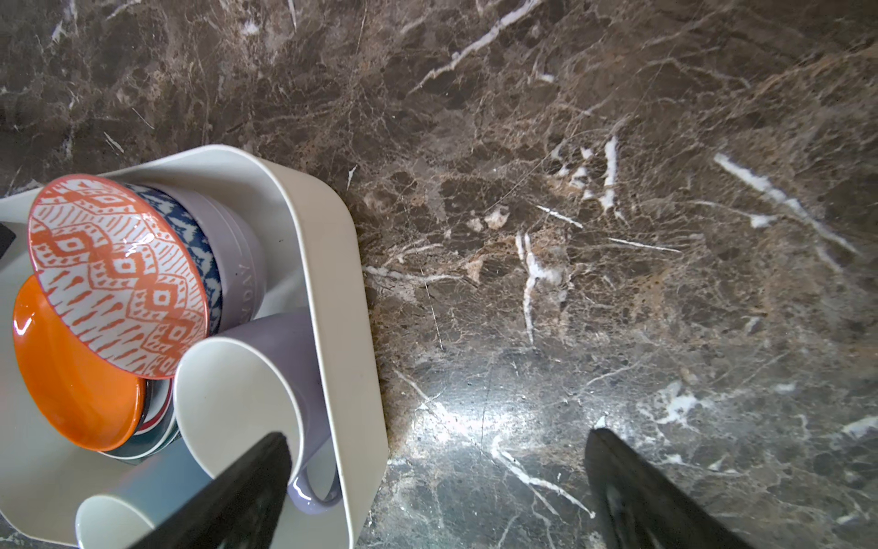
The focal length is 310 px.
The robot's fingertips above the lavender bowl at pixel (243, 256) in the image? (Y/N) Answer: N
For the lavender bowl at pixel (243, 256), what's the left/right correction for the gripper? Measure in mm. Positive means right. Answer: -128
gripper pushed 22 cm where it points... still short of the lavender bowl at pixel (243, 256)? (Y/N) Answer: N
